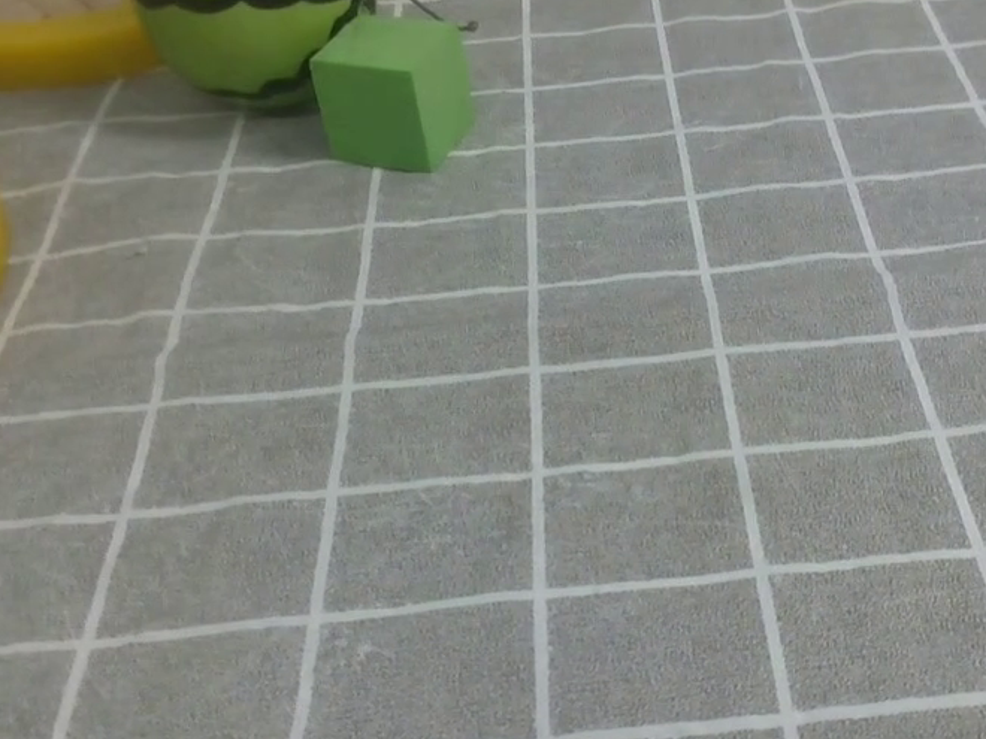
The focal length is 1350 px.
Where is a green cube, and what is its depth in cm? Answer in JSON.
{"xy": [387, 69], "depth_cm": 40.3}
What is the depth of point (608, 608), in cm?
29.0
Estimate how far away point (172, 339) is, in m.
0.37
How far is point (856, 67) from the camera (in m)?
0.46
